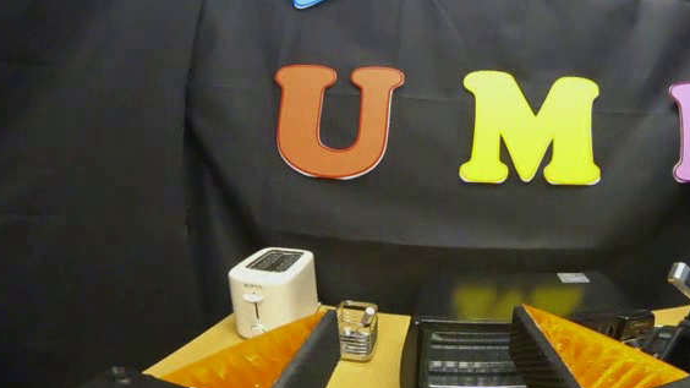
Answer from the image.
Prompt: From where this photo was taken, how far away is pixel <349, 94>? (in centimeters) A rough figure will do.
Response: 95

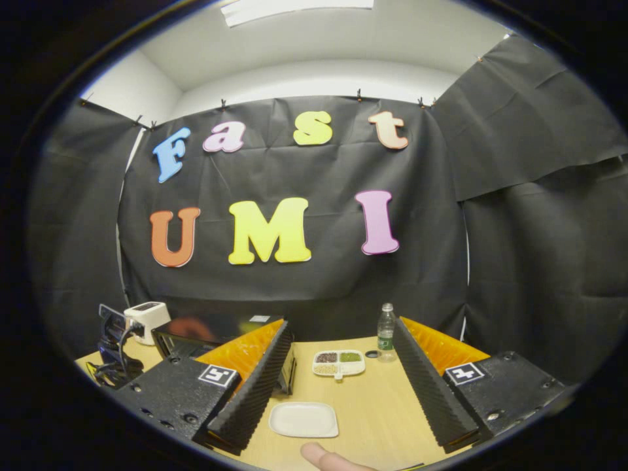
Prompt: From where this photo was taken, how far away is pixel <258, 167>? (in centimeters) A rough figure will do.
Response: 95

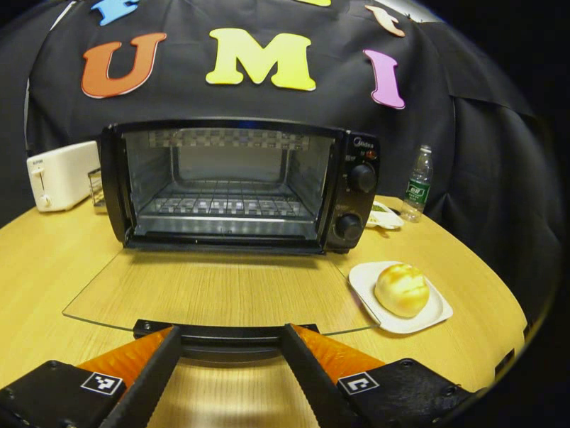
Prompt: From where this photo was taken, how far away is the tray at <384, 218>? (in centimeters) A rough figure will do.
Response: 49

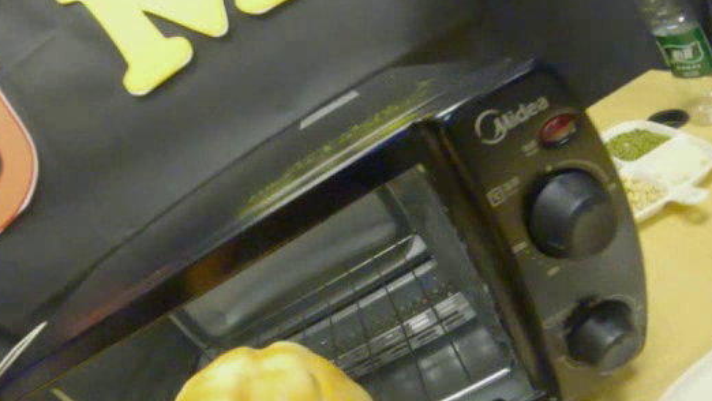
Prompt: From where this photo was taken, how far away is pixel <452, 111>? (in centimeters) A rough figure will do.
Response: 14

